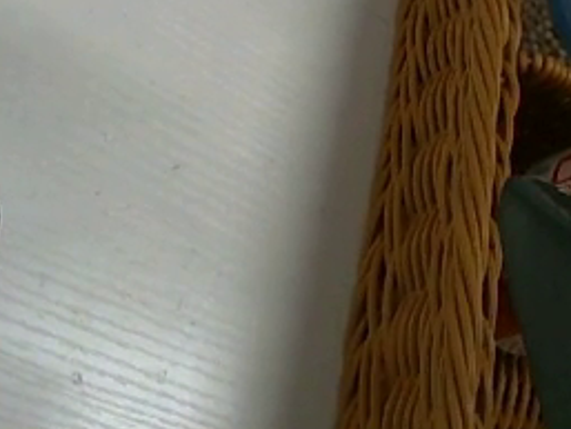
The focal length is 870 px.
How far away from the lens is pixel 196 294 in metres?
0.255

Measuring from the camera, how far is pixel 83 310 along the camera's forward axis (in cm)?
23.5

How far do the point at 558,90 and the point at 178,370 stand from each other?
5.95 inches

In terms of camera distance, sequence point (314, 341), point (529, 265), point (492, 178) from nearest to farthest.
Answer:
point (529, 265), point (492, 178), point (314, 341)

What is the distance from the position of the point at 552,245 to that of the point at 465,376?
103 millimetres

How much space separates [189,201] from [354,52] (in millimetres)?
96

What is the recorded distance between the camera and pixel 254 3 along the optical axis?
298 millimetres

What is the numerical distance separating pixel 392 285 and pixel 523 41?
11.6 centimetres

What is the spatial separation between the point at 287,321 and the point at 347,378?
2.5 centimetres

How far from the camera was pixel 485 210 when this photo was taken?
242mm

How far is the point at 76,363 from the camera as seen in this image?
23.0 centimetres

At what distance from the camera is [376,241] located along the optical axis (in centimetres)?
28.9

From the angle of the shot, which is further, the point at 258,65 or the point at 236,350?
the point at 258,65

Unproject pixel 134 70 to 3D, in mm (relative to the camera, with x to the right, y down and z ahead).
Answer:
(-47, -45, 264)

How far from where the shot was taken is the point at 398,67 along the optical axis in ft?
1.045

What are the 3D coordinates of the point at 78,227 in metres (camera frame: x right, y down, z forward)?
(-0.057, 0.003, 0.241)

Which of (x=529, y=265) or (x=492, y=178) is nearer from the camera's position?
(x=529, y=265)

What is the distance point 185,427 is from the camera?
0.243m

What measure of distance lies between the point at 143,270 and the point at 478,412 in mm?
97

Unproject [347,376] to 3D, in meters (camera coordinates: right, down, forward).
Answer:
(0.019, 0.049, 0.272)

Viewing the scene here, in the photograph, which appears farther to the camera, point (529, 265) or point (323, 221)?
point (323, 221)

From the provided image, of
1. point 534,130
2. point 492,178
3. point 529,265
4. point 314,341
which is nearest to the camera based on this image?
point 529,265

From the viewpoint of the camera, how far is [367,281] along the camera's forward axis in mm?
278
